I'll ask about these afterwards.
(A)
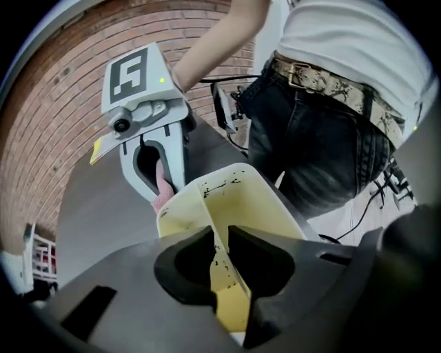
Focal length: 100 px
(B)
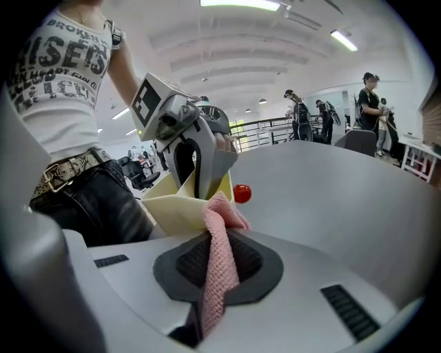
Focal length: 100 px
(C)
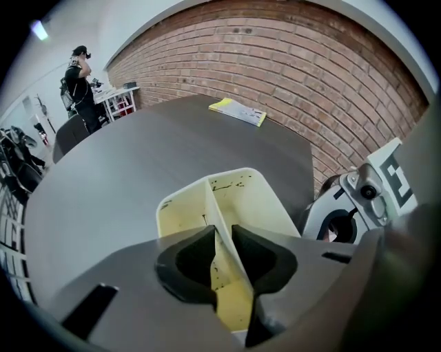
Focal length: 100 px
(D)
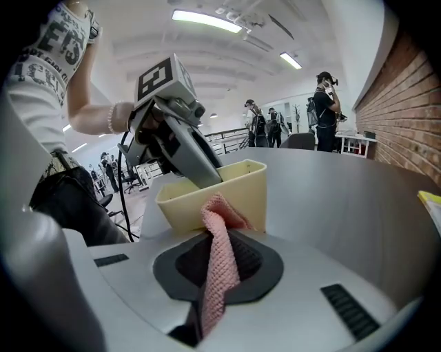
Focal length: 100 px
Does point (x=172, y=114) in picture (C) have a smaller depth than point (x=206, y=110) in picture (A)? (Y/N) Y
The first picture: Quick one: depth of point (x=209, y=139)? About 311 millimeters
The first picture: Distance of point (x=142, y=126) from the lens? About 100 millimeters
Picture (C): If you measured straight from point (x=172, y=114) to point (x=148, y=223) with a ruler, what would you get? About 425 millimeters
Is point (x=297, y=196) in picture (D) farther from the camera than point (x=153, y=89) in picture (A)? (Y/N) Y
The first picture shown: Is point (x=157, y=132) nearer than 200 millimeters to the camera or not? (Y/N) Y
